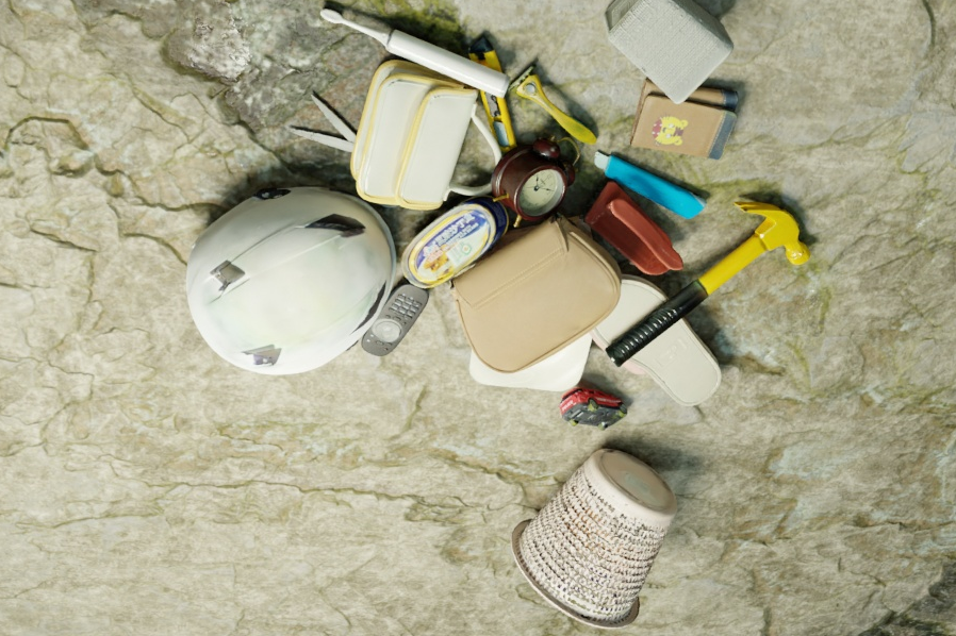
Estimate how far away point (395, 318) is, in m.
1.307
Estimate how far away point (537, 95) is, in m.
1.144
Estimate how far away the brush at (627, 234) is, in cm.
123.2
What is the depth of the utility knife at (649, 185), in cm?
122.8
